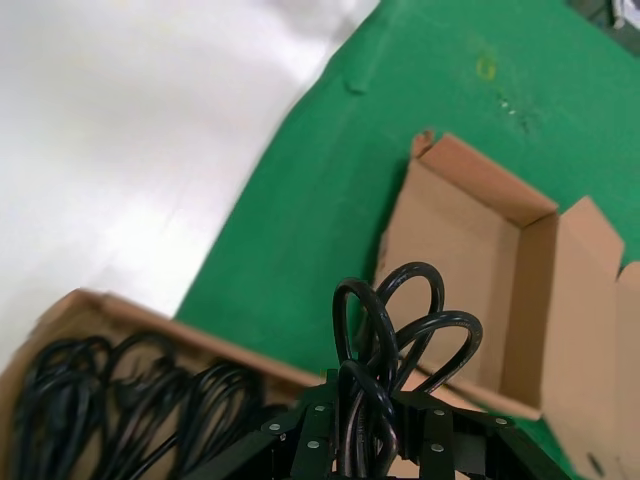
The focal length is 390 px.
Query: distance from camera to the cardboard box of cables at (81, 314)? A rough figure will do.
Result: approximately 29 centimeters
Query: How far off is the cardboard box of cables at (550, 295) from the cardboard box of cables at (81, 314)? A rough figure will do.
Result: approximately 45 centimeters
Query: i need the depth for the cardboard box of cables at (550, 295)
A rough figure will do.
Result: approximately 43 centimeters
